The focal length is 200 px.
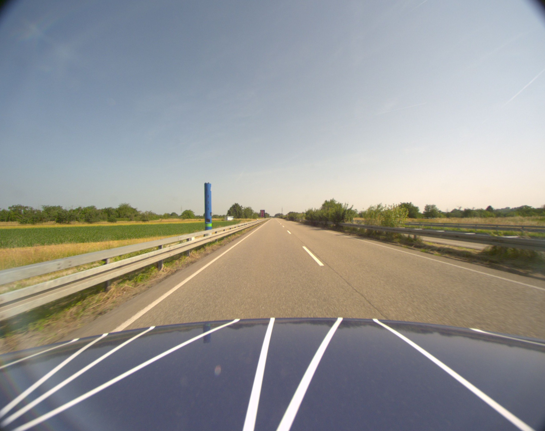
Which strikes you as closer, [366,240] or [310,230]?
[366,240]

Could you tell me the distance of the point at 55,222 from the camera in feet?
262

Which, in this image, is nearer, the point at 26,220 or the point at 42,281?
the point at 42,281

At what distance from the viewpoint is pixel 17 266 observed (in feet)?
31.9

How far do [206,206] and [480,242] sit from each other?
44.0 feet

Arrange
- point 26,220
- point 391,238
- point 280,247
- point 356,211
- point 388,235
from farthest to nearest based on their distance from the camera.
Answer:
1. point 26,220
2. point 356,211
3. point 388,235
4. point 391,238
5. point 280,247

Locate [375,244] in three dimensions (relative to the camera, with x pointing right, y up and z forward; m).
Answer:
(5.45, -1.53, 10.49)

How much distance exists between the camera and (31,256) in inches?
386

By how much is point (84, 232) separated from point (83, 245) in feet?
74.0

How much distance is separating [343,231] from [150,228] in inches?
1830

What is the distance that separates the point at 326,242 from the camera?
12.0 m

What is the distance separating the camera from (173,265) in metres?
7.00

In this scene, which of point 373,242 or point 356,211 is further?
point 356,211

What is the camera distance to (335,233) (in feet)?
55.1

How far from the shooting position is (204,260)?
8529 mm

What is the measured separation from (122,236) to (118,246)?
1559cm

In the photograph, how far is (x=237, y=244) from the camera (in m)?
12.5

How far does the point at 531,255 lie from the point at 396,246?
5.28m

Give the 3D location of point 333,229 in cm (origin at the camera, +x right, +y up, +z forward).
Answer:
(707, -162, 2308)

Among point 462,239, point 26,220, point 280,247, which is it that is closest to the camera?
point 462,239

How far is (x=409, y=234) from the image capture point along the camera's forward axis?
10147 mm

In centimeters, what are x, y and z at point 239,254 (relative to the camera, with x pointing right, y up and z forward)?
(-148, -177, 912)

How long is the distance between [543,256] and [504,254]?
3.76 feet
